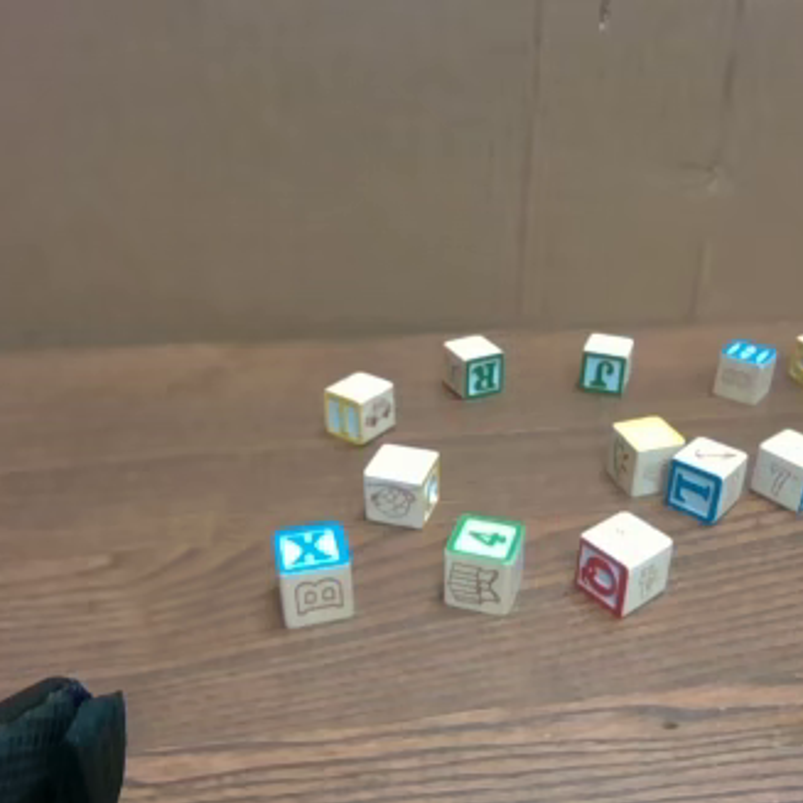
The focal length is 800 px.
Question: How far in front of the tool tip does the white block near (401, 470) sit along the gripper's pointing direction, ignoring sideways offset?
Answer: 0.283 metres ahead.

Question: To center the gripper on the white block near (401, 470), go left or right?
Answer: Left, I think.

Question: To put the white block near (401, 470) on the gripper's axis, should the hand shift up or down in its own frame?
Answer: The gripper should go down.

